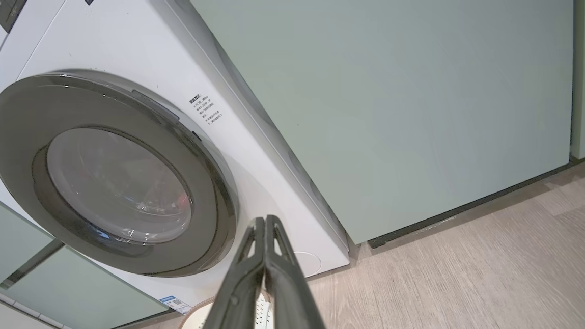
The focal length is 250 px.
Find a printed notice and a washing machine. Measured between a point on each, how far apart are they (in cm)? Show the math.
Printed notice: at (201, 102), depth ~ 37.9 cm
Washing machine: at (106, 126), depth ~ 40.7 cm
Offset in the image plane ~ 16.8 cm
Depth offset = 40.7 - 37.9 = 2.8 cm
Straight-line distance = sqrt(offset in the image plane**2 + depth offset**2) = sqrt(16.8**2 + 2.8**2) = 17.0 cm
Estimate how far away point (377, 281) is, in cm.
57.2
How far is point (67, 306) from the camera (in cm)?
89.4
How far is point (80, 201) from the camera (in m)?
0.562
